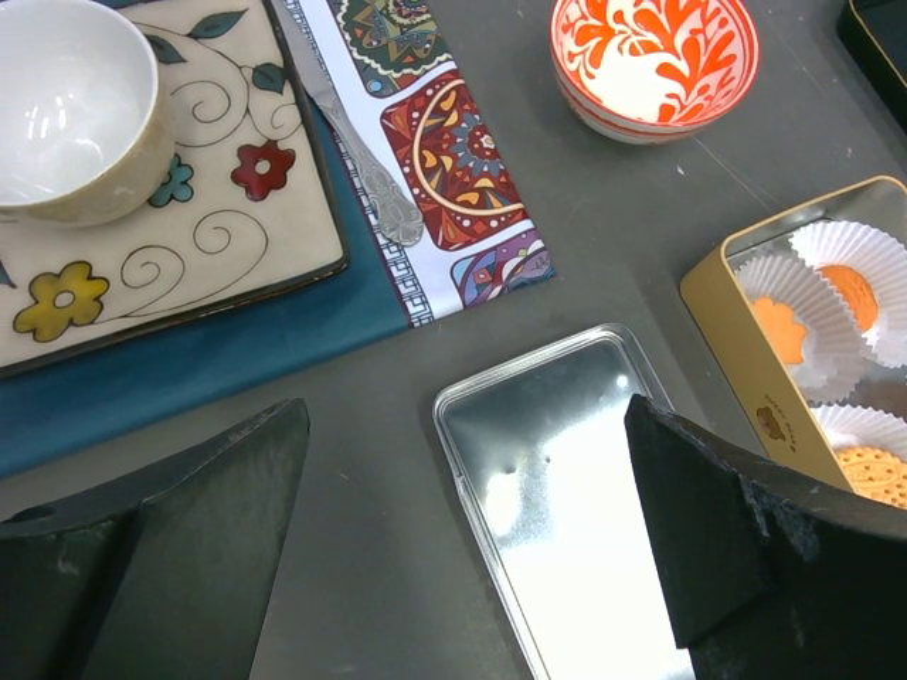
To get the white bowl near <87, 128> more centred, should the arm rotate the camera a bit left? Yes
If a crop mistakenly cut the part of the flowered plate near <237, 230> out of the photo, which half was removed, left or right? Left
Would the placemat near <77, 403> be cut away before the middle if you cropped the photo bit by bit from its left side? Yes
